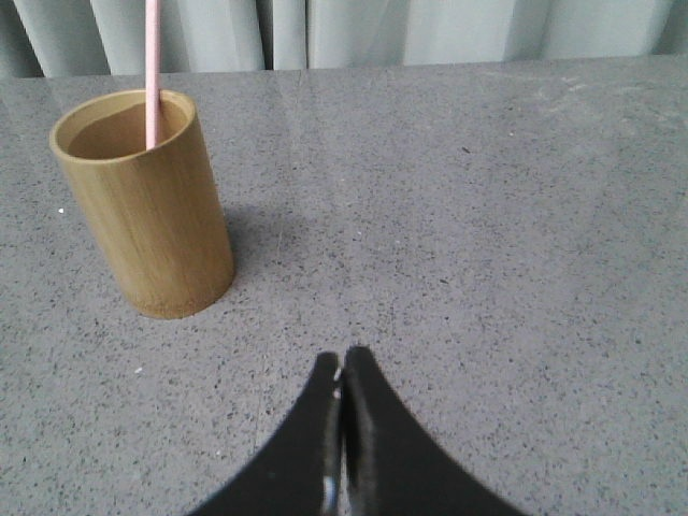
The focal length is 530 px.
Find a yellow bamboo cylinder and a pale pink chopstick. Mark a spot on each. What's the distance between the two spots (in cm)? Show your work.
Yellow bamboo cylinder: at (148, 203), depth ~ 29.1 cm
Pale pink chopstick: at (154, 38), depth ~ 31.8 cm
Offset across the image ~ 10.1 cm
Depth offset = 31.8 - 29.1 = 2.7 cm
Distance = sqrt(offset across the image**2 + depth offset**2) = sqrt(10.1**2 + 2.7**2) = 10.5 cm
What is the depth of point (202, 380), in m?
0.324
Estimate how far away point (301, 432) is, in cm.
8.0
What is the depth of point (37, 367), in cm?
33.5
